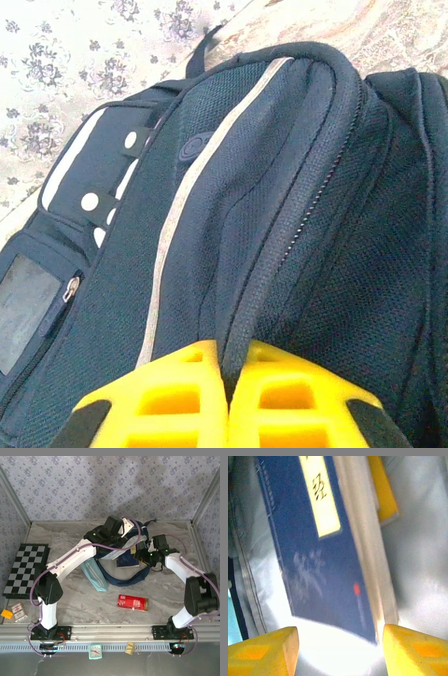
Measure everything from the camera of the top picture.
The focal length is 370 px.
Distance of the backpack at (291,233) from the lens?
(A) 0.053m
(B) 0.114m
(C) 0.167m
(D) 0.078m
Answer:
D
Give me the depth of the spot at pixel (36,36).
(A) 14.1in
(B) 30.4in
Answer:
A
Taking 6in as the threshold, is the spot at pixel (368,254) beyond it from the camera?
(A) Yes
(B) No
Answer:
B
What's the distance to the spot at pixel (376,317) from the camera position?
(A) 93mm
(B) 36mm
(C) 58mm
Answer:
A
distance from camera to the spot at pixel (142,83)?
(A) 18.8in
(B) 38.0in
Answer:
A
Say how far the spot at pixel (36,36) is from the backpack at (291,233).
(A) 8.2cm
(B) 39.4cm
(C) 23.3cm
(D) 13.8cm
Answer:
B
